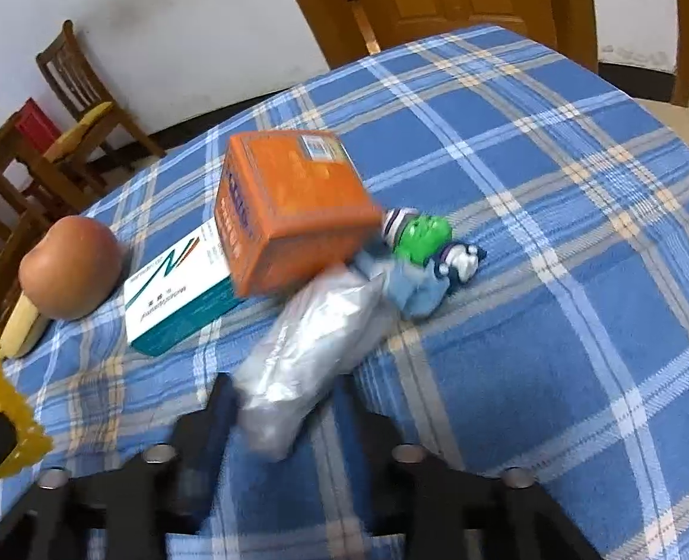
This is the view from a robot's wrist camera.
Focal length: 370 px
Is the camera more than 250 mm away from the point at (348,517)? Nope
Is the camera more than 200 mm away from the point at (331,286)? Nope
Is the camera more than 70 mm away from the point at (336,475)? Yep
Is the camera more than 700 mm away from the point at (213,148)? Nope
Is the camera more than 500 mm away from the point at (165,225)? Nope
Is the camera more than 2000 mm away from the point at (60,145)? Nope
